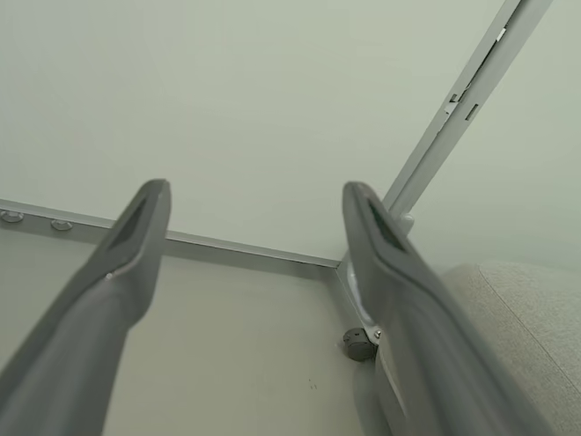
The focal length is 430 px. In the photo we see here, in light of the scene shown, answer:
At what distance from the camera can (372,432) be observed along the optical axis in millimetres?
746

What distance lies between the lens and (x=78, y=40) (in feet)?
1.806

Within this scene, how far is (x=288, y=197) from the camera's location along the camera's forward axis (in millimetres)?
821

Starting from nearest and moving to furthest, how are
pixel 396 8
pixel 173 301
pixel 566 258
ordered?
pixel 396 8, pixel 173 301, pixel 566 258

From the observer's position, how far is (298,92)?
0.694 meters

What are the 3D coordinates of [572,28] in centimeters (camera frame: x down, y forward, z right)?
(-32.8, 75.2, 48.8)

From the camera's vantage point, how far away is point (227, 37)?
0.608 metres

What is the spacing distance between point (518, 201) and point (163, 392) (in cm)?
81.4

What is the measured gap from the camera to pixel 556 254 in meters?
1.128

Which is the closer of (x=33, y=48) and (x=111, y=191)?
(x=33, y=48)

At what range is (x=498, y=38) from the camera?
738 mm

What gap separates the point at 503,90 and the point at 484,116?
0.056 meters

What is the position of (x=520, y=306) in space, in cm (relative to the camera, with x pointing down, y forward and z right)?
(11.1, 59.1, 29.2)

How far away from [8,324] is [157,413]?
0.252 meters

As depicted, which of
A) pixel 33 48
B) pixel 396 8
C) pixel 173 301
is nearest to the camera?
pixel 33 48

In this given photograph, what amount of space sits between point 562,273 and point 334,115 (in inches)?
16.73

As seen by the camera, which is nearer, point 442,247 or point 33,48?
point 33,48

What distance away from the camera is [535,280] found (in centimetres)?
64.2

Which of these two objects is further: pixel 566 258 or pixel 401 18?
pixel 566 258

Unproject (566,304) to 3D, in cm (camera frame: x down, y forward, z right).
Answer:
(11.2, 61.0, 36.0)

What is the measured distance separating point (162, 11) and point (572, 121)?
0.807 m

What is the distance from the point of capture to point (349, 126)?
76.1 cm

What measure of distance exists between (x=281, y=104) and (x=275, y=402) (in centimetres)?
48.0
